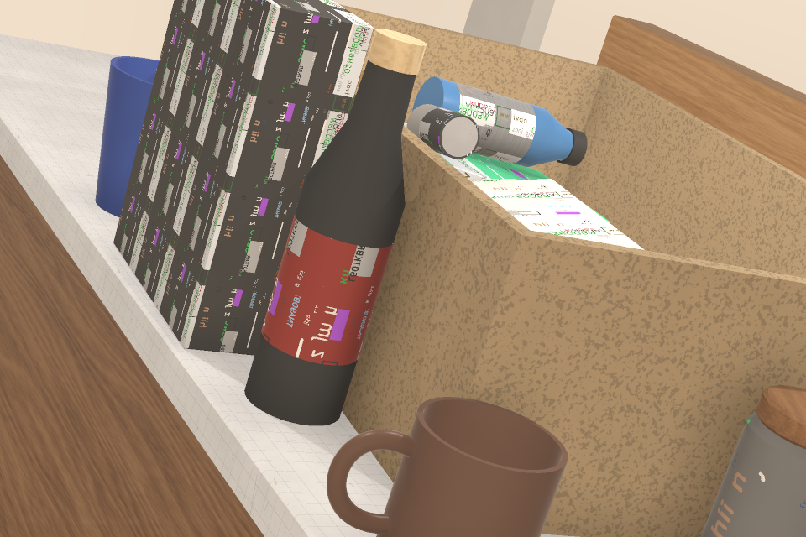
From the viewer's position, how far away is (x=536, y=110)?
124.5cm

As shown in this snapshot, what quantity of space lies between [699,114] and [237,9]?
87.57 inches

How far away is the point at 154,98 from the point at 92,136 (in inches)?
12.09

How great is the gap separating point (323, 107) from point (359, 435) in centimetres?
25.7

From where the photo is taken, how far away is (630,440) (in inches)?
33.55

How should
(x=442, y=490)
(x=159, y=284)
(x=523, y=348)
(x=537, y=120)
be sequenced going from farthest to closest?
1. (x=537, y=120)
2. (x=159, y=284)
3. (x=523, y=348)
4. (x=442, y=490)

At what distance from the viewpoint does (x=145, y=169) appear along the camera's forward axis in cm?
105.6

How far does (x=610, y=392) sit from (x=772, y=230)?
41.5 centimetres

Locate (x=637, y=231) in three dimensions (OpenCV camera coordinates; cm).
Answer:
(20.9, -3.3, 136.0)

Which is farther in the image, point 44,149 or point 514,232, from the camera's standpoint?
point 44,149

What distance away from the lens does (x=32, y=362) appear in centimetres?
295.2

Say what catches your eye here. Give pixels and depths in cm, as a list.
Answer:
- bottle (507, 125): 122.4 cm

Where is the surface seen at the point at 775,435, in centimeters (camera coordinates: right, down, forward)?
(20.2, 9.1, 82.8)

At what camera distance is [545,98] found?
56.45 inches

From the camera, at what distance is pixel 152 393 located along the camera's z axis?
2976 mm

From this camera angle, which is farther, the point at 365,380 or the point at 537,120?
the point at 537,120

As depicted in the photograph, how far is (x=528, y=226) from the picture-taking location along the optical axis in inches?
40.08

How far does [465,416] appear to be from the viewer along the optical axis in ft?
2.61
